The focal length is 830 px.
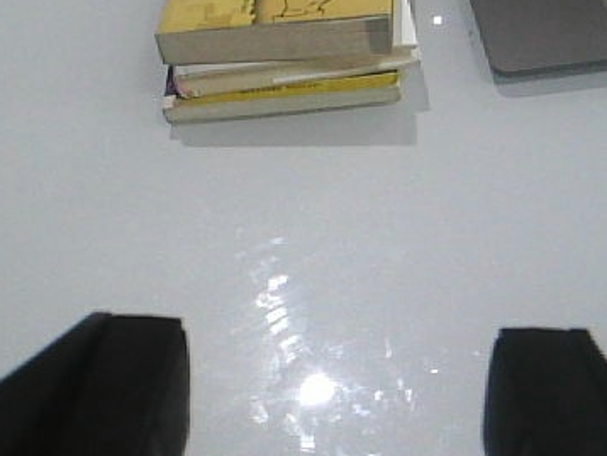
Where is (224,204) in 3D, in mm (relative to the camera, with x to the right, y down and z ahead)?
(-47, -14, 496)

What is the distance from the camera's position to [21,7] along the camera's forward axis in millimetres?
656

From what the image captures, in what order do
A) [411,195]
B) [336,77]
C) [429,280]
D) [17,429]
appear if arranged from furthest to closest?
1. [336,77]
2. [411,195]
3. [429,280]
4. [17,429]

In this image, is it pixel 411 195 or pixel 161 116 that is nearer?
pixel 411 195

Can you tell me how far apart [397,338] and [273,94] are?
0.190 metres

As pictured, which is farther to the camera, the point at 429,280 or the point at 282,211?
the point at 282,211

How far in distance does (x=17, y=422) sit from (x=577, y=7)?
54.3cm

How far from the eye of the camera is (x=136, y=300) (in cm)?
45.9

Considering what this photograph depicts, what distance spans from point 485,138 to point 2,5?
15.69 inches

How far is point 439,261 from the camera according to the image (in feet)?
1.469

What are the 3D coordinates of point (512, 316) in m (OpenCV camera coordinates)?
(0.106, 0.045, 0.420)

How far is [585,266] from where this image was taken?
0.432m

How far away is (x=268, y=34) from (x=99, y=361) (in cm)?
41.7

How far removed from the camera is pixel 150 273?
47.0cm

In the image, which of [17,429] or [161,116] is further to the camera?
[161,116]

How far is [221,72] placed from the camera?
522 millimetres

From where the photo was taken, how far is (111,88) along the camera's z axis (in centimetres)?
57.8

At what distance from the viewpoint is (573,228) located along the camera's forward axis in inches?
17.72

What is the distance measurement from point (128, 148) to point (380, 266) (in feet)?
0.627

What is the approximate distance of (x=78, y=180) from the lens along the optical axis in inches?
20.63

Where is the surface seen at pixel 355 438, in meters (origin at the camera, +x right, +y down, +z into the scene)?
(0.024, 0.097, 0.391)

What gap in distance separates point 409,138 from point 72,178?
0.211 metres

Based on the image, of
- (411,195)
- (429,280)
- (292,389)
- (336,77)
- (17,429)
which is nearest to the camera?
(17,429)
